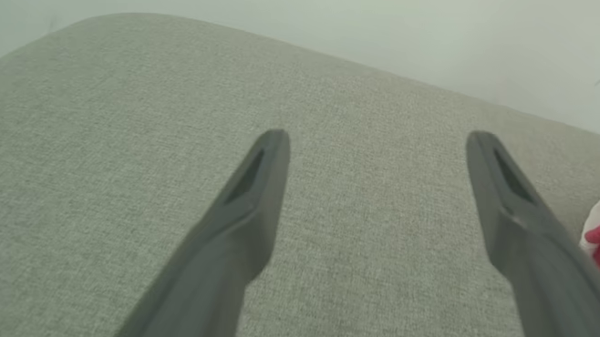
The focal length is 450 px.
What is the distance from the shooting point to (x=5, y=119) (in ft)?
0.943

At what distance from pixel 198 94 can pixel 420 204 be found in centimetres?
17.8

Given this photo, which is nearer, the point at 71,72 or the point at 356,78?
the point at 71,72

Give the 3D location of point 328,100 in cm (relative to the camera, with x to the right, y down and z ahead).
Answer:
(2.3, -5.4, 34.8)

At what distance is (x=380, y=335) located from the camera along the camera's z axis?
0.202 m

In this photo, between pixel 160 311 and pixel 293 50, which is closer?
pixel 160 311

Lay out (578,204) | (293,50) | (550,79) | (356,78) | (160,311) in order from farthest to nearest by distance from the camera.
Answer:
(550,79) → (293,50) → (356,78) → (578,204) → (160,311)

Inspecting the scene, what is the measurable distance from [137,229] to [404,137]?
18.8 cm

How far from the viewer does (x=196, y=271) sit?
7.4 cm

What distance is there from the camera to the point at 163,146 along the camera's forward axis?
279 millimetres

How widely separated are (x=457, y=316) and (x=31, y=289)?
0.190 m

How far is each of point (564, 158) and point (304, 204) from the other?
0.233m

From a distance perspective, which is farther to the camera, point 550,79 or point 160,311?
point 550,79

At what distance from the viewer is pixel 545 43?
0.528m

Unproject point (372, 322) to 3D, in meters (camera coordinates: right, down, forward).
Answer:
(0.034, 0.071, 0.206)

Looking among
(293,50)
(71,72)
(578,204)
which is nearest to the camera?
(578,204)

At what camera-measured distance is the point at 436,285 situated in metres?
0.222

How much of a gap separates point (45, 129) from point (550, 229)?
28.7 centimetres

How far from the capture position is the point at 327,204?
0.256 m

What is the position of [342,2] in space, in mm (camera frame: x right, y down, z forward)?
(56, -221, 563)

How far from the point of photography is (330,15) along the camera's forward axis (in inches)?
22.73

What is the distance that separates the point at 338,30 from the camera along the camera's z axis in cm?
58.7
